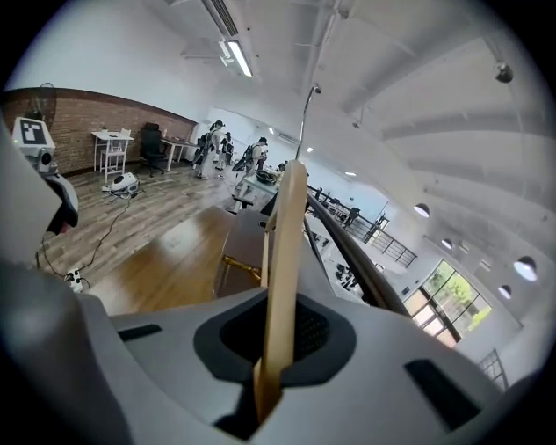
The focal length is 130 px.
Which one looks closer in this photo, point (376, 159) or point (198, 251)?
point (198, 251)

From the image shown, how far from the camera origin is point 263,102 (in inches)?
121.31

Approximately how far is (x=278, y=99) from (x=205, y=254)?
4.47 m

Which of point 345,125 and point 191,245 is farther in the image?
point 345,125

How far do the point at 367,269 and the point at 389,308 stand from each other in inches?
5.96

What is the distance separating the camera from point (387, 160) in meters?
3.29

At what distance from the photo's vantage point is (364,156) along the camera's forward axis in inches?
135.85

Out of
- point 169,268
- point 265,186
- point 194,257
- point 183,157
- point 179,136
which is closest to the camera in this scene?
point 169,268

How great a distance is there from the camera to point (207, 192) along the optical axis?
2756mm

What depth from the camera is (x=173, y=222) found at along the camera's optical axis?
1506 mm

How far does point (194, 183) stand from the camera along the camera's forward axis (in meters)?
2.81

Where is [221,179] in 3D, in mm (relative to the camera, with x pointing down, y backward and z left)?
(-1371, -3954, 1810)

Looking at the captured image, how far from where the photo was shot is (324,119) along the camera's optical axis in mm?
3145

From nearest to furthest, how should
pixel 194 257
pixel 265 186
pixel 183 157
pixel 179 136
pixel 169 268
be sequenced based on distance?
1. pixel 169 268
2. pixel 194 257
3. pixel 265 186
4. pixel 179 136
5. pixel 183 157

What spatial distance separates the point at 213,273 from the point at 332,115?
458.8 centimetres

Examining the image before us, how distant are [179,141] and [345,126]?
472.8 cm

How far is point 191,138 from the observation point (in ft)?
11.51

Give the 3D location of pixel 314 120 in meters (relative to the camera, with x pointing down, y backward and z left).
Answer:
(-2.951, -3.209, -1.075)

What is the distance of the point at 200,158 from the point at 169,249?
169.89 inches

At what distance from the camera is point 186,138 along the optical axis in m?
3.29

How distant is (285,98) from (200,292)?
4.63m

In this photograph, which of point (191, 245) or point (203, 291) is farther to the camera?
point (191, 245)

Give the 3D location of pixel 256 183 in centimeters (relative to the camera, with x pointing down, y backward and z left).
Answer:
(-62.3, -203.7, 35.0)
